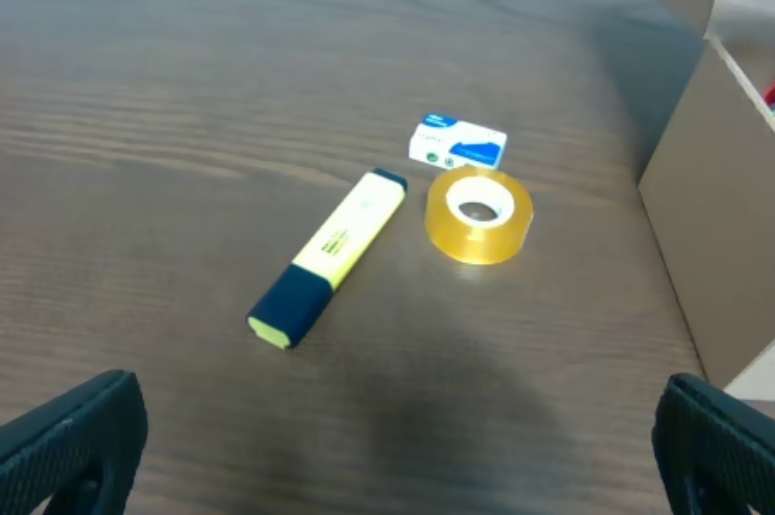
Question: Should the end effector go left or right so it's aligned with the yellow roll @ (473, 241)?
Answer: right

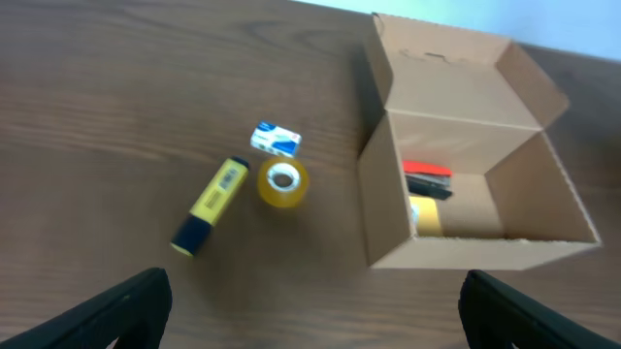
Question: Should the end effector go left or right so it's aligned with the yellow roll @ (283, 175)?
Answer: left

